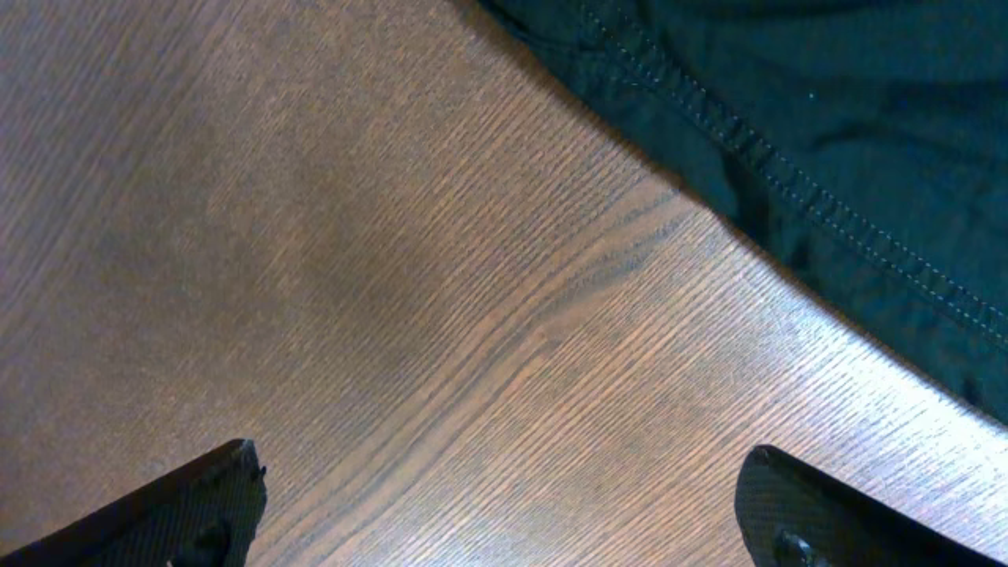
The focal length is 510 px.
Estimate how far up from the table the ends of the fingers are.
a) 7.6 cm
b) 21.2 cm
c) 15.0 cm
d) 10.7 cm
d)

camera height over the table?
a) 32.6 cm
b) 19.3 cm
b)

